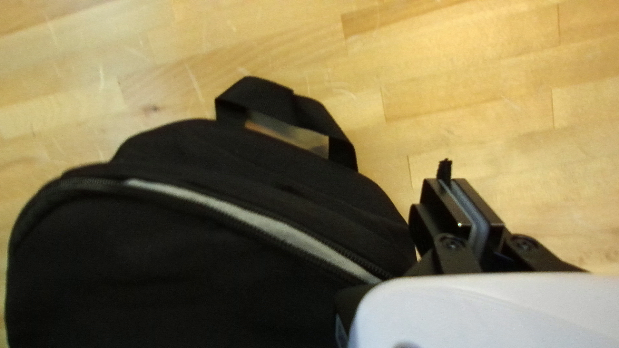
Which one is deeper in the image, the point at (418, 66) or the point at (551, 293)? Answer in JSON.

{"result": "point at (418, 66)"}

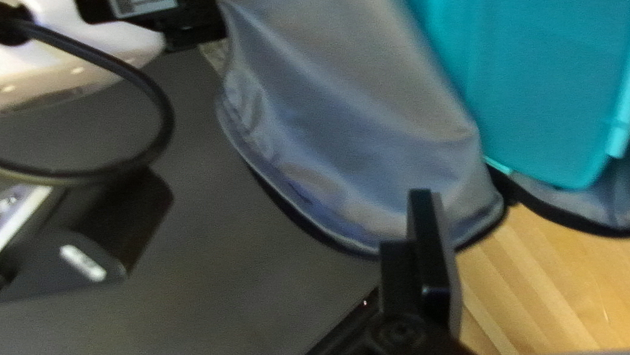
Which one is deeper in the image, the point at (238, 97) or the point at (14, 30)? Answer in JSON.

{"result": "point at (238, 97)"}

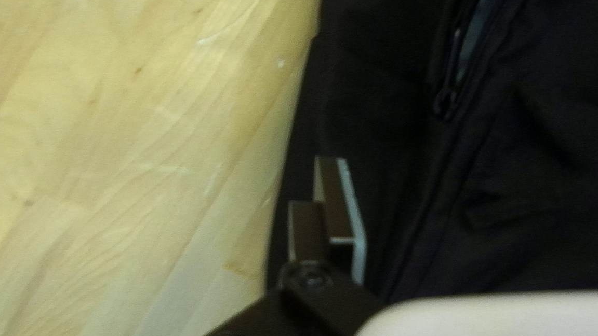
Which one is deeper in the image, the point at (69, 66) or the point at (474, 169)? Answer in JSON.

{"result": "point at (474, 169)"}

